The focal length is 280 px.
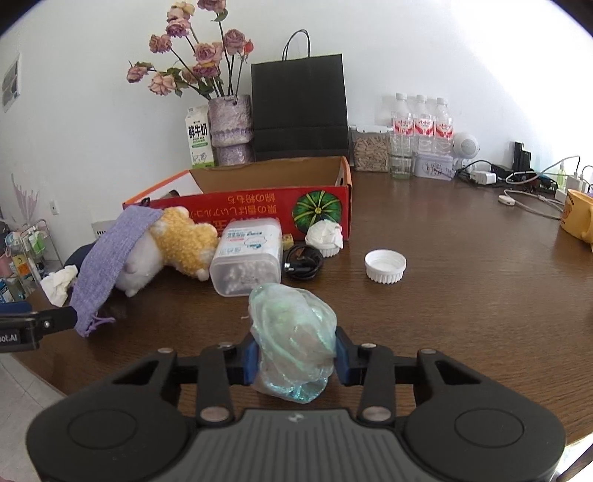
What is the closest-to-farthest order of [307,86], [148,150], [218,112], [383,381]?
1. [383,381]
2. [307,86]
3. [218,112]
4. [148,150]

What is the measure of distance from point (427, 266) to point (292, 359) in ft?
0.73

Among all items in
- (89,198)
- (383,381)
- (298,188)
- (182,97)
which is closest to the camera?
(383,381)

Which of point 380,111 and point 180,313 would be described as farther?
point 380,111

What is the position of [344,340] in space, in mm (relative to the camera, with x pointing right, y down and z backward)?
(21, 31, -115)

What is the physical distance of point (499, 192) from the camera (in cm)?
54.2

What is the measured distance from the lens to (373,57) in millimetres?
605

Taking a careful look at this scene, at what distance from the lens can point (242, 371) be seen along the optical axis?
0.09 meters

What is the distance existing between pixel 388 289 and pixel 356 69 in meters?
0.72

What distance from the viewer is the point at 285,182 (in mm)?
536

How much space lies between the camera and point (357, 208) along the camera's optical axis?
0.45 meters

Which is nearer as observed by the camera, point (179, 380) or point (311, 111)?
point (179, 380)

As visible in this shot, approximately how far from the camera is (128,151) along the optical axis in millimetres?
897

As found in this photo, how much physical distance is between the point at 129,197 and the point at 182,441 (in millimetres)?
1239

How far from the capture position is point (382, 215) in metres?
0.41

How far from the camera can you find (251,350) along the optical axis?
0.349 feet

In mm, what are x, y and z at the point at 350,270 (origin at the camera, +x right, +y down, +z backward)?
(56, 2, -287)

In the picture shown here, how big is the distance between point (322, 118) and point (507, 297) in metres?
0.61

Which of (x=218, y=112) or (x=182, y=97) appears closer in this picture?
(x=218, y=112)

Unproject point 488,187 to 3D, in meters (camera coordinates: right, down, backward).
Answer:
(0.503, -0.210, -0.573)

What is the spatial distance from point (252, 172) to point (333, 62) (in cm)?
37.3

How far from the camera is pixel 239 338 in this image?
212 mm

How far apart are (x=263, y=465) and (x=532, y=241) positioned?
1.540 ft
